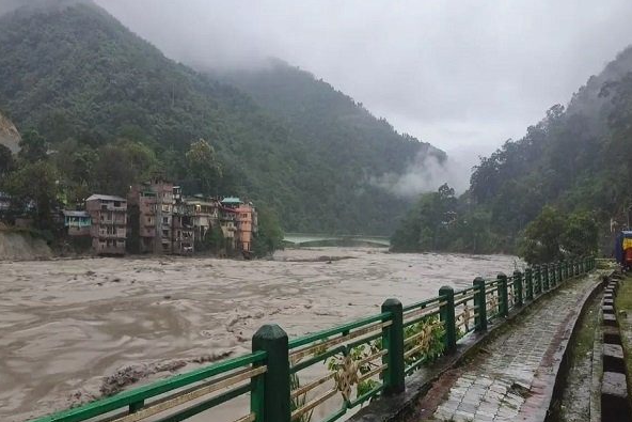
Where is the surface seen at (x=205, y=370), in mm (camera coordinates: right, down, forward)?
(-662, 953, 2944)

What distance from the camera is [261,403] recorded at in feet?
11.2

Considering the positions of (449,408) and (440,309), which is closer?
(449,408)

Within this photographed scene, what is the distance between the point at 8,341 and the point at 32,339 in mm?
684

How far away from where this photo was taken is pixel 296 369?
12.8 ft

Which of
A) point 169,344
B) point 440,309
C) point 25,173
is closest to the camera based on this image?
point 440,309

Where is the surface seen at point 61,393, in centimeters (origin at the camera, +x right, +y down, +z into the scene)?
(-556, 399, 1074)

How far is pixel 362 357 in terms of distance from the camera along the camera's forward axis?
5131 millimetres

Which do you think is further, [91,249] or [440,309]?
[91,249]

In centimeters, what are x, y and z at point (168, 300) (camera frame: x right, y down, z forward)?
(-760, 461, 2526)

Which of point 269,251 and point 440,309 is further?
point 269,251

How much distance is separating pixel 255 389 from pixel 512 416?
3292 mm

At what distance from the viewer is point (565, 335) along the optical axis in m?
9.36

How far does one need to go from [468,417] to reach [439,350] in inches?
75.0

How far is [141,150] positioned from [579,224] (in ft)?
197

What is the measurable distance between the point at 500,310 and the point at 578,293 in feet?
31.2

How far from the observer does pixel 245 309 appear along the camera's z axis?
76.7 feet

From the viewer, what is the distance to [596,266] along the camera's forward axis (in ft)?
130

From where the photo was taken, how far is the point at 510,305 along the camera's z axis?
13.2m

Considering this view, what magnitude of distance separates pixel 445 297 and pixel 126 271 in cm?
3788

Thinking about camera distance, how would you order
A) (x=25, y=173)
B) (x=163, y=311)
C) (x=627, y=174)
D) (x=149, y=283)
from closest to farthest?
(x=163, y=311) < (x=149, y=283) < (x=25, y=173) < (x=627, y=174)

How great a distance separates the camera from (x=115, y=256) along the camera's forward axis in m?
55.3

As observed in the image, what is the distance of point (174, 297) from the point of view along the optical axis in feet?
87.2
